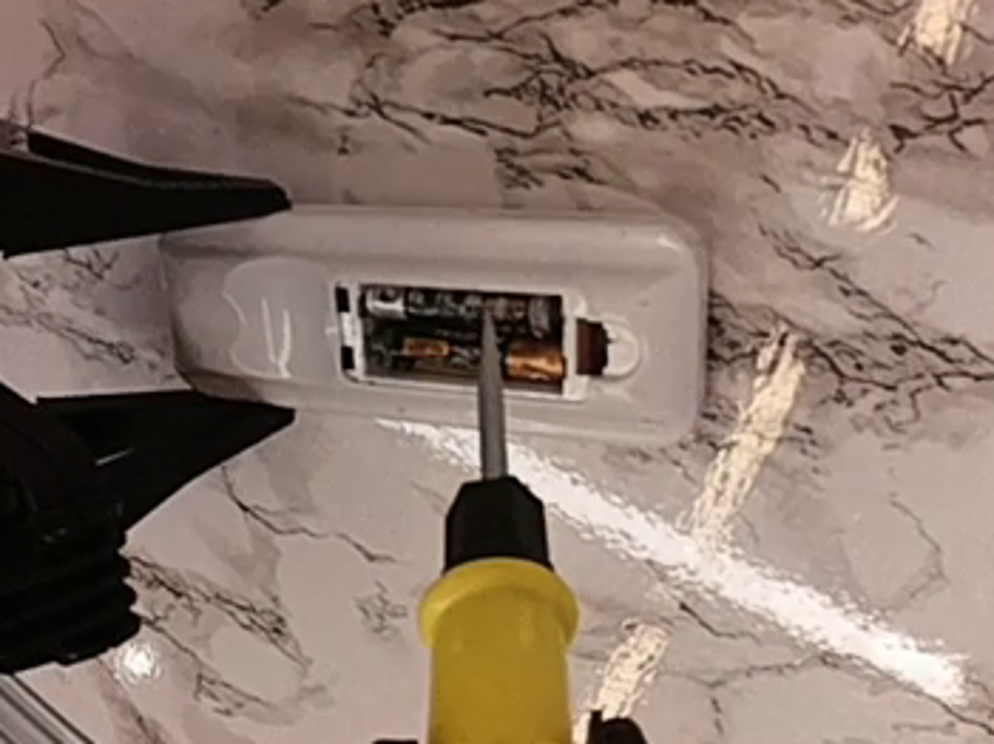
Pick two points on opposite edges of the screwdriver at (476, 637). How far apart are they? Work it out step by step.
Physical size ≈ 1.6 cm
Endpoints: (424, 637), (572, 637)
Size in pixels = 572 - 424 = 148 px
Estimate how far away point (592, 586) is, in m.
0.23
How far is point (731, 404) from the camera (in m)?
0.21
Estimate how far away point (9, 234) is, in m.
0.18
